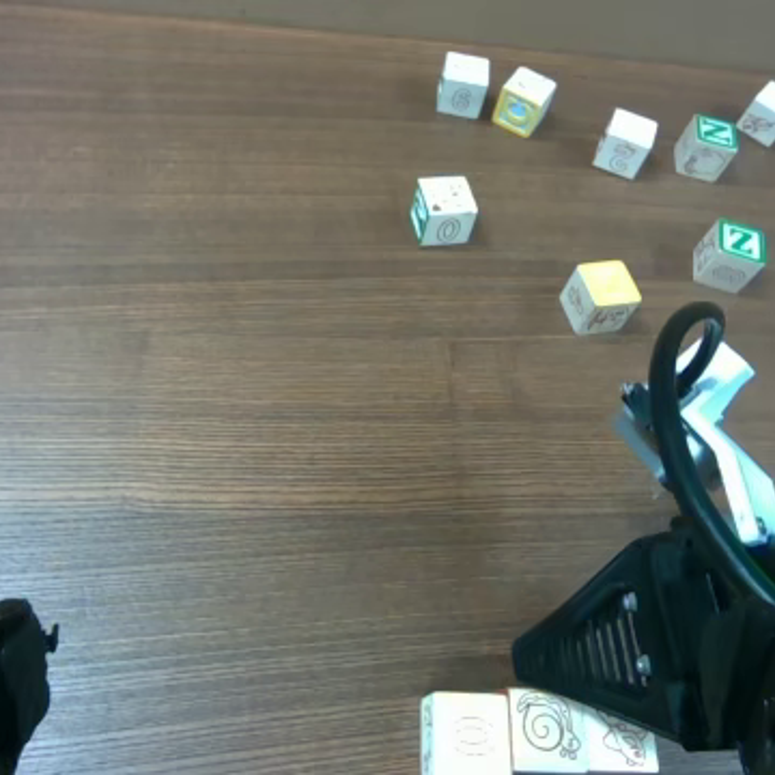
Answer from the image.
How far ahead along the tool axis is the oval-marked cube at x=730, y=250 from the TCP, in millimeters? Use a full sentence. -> Moving straight along its axis, the tool tip reaches the level of the oval-marked cube at x=730, y=250 after 348 millimeters.
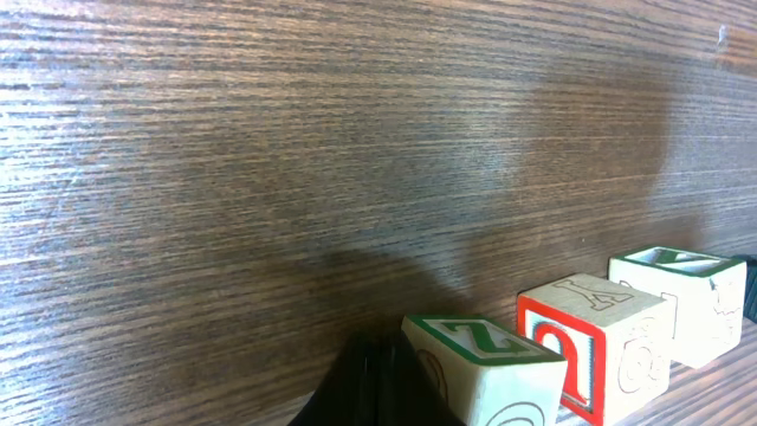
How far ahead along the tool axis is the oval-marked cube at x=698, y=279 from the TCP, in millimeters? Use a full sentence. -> Moving straight along its axis, the tool tip reaches the level of the oval-marked cube at x=698, y=279 after 26 millimeters.
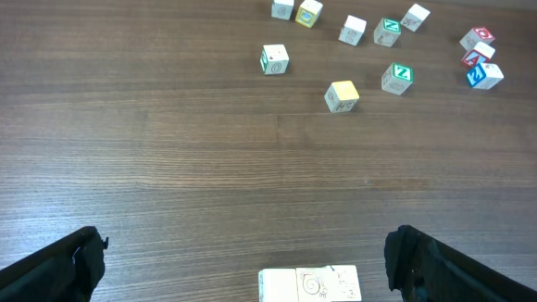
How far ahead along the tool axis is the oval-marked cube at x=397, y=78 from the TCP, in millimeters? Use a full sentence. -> Moving straight along its axis, the tool tip reaches the level of the oval-marked cube at x=397, y=78 after 346 millimeters.
